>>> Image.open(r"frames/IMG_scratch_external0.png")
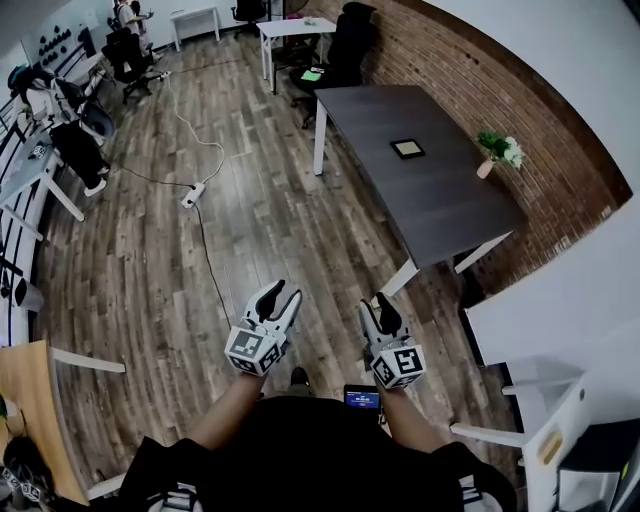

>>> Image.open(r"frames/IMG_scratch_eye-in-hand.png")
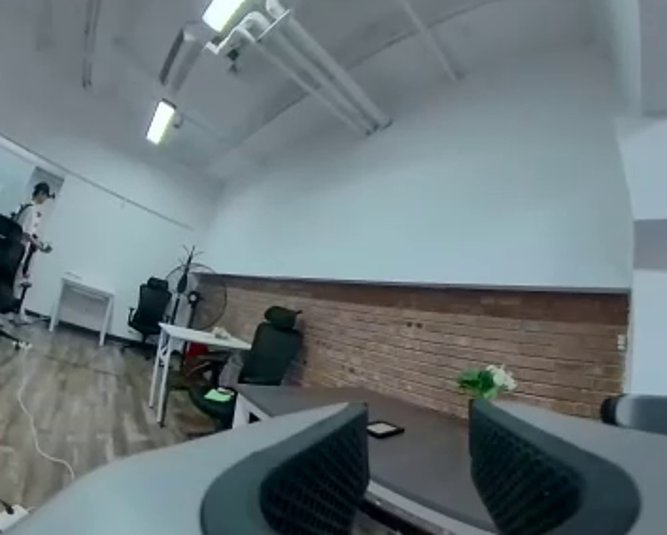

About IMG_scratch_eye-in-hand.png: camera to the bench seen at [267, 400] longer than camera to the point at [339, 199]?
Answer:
Nope
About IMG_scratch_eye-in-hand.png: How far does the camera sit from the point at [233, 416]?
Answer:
1.81 meters
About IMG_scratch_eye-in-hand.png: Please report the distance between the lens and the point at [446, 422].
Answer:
1.13 meters
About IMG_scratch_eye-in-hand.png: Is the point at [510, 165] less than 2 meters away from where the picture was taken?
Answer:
Yep
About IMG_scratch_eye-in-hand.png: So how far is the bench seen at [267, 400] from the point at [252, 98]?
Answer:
3.06 meters
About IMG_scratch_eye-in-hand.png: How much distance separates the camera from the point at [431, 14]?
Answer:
1.50 meters
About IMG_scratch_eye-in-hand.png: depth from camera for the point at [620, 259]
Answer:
0.77 meters
